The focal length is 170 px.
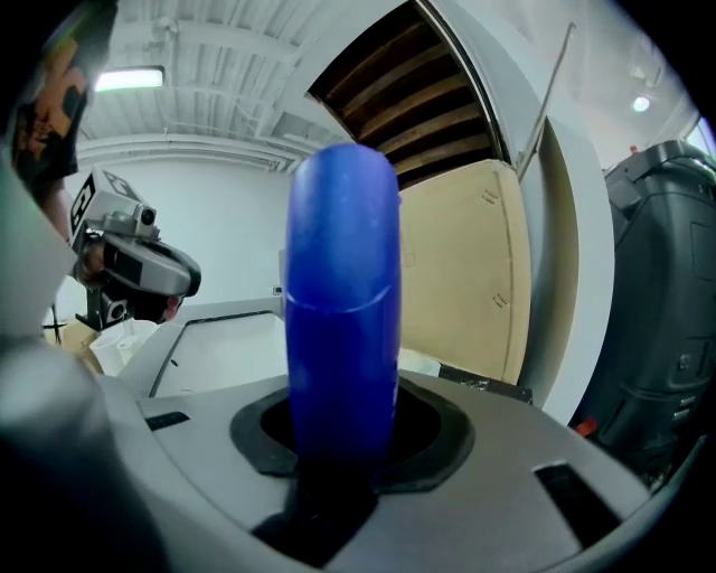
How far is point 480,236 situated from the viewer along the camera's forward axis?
0.17 m

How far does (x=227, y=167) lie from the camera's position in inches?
69.95

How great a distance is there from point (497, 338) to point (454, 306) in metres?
0.07

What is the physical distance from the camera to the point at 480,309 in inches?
7.50

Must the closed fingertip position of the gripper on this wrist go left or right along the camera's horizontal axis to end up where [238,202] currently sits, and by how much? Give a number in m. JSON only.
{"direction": "left", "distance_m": 1.681}

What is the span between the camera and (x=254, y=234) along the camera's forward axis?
2199 millimetres

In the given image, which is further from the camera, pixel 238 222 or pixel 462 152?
pixel 238 222

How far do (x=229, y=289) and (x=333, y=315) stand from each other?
8.707 ft

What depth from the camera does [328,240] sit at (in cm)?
5.1

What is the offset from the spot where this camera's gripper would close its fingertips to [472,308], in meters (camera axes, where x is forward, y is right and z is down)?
(0.091, 0.161, -0.019)

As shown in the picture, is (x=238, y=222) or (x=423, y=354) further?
(x=238, y=222)

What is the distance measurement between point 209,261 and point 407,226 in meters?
2.59

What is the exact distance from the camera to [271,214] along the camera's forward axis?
232.2 cm

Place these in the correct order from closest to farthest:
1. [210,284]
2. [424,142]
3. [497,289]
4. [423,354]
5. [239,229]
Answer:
[497,289]
[423,354]
[424,142]
[210,284]
[239,229]

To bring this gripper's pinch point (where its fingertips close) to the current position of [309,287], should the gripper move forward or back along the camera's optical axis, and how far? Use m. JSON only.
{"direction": "back", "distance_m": 0.054}

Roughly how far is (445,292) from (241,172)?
117.01 inches

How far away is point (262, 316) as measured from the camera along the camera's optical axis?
58.9 cm

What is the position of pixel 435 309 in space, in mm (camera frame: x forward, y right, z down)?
(240, 119, 41)

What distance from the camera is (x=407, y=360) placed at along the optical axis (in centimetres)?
22.9

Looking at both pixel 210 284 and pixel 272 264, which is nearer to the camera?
pixel 210 284

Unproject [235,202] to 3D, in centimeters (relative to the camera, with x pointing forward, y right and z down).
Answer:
(195.4, -172.3, -114.3)

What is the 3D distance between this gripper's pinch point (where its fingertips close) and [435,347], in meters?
0.20

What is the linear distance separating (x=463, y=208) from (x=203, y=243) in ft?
8.87

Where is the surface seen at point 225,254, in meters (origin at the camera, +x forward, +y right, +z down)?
(1.959, -1.808, -0.385)

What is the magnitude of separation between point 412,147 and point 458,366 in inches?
77.79

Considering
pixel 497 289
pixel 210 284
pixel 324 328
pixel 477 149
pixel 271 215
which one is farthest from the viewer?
pixel 271 215

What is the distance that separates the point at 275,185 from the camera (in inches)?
90.39
